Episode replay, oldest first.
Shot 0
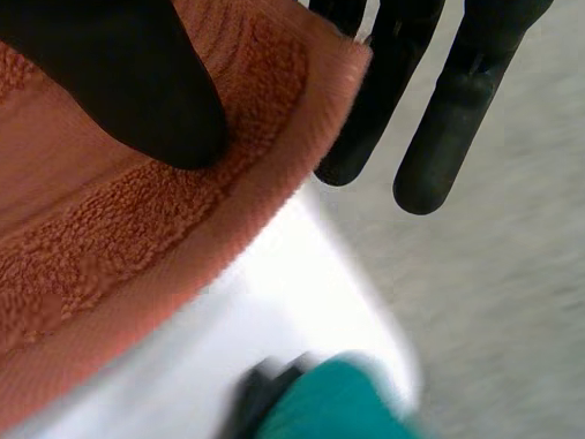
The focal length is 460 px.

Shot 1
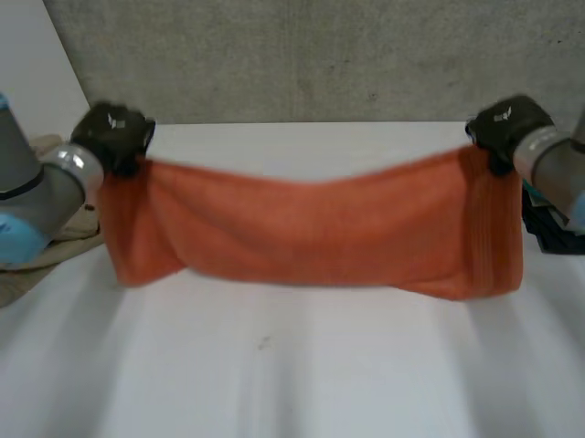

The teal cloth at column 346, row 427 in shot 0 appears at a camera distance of 24.2 cm.
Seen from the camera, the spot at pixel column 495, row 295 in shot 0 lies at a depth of 54.3 cm.
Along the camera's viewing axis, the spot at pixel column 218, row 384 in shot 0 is 33.1 cm out.
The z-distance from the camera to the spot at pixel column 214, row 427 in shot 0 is 30.9 cm.
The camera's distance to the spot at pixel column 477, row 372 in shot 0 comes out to 57.9 cm.
